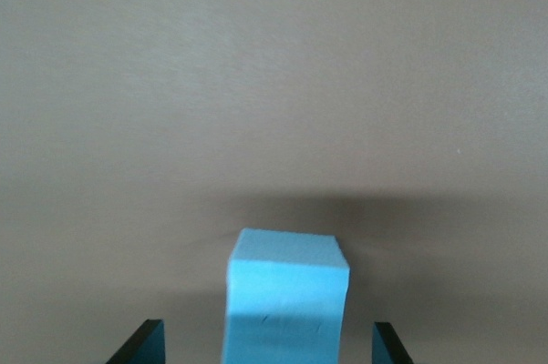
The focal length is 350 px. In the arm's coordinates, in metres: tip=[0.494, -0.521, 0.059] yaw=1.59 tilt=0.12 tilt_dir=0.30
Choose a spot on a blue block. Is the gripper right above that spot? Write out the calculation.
Blue block: at (284, 306)
Going straight down, the gripper lands at: (269, 328)
Error right in the image ≈ 0.007 m
Error up in the image ≈ 0.015 m
Image right, in the arm's axes = (cos(yaw), sin(yaw)) = (cos(1.59), sin(1.59)) = (-0.019, 1.000)
Image up, in the arm's axes = (-sin(yaw), cos(yaw)) = (-1.000, -0.019)
Move = error right · image right + error up · image up = 0.007 · (-0.019, 1.000) + 0.015 · (-1.000, -0.019) = (-0.015, 0.007) m
New position = tip + move = (0.494, -0.521) + (-0.015, 0.007) = (0.479, -0.514) m
Distance to move = √((-0.015)² + 0.007²) = 0.017 m
Lined up (within 0.02 m)? 0.017 < 0.02, so yes
